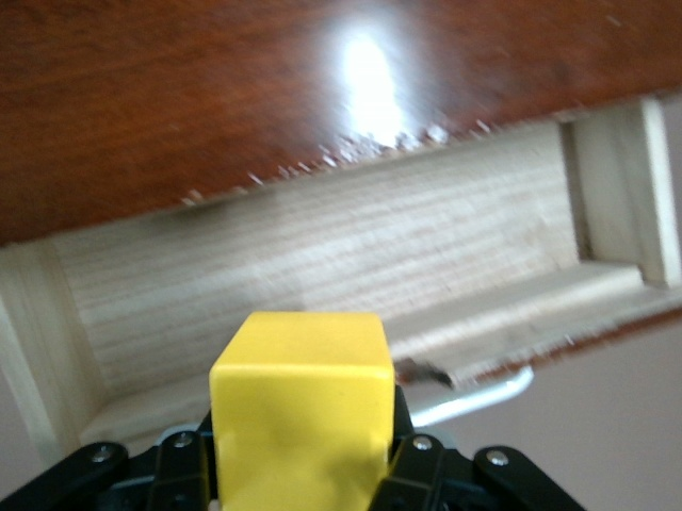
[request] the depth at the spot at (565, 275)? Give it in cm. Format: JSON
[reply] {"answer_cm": 24.9}
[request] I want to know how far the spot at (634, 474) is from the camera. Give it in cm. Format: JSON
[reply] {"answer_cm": 42.7}
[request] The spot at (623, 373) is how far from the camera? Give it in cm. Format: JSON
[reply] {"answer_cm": 41.5}
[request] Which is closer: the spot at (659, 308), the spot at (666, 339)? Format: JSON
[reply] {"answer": "spot at (659, 308)"}
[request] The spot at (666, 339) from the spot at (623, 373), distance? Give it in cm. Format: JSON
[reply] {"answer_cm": 5.8}
